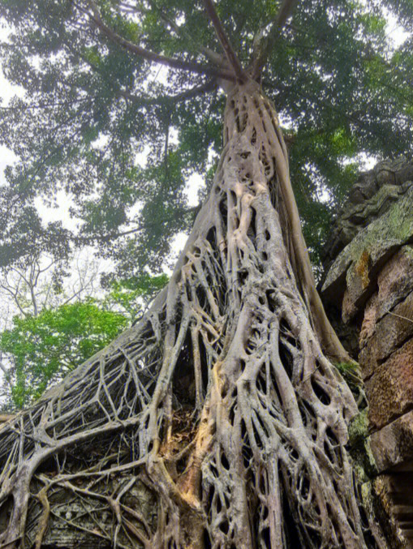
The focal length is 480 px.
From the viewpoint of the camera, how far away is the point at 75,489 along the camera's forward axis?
3.20 metres

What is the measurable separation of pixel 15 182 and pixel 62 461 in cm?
531

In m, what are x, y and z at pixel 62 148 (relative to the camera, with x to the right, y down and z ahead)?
(-2.29, -1.97, 7.79)

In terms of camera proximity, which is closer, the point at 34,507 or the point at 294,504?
the point at 294,504

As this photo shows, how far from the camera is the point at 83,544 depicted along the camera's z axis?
3037 mm

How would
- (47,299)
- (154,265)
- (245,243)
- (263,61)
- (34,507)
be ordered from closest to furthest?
(34,507) < (245,243) < (263,61) < (154,265) < (47,299)

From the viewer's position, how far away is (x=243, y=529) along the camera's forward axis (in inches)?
91.5

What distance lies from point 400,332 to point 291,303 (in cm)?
233

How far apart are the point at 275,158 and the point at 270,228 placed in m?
1.57

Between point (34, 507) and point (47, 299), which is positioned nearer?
point (34, 507)

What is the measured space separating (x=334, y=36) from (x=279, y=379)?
5.59m

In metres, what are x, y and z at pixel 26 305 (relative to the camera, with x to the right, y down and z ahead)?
(-4.55, 0.80, 11.94)

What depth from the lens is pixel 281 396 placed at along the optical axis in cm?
304

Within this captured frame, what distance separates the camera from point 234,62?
21.0 ft

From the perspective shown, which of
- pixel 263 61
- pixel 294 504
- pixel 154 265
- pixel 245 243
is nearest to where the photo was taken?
pixel 294 504

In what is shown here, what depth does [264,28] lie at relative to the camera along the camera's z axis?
6989mm

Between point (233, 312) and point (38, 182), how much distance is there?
17.1 feet

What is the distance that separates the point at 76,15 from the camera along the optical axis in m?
6.85

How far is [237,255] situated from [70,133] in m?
4.69

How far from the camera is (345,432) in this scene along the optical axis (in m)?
2.58

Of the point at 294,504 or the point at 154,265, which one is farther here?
the point at 154,265

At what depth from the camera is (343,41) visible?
6912mm

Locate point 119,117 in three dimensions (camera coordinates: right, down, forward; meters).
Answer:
(-1.39, -2.44, 7.85)
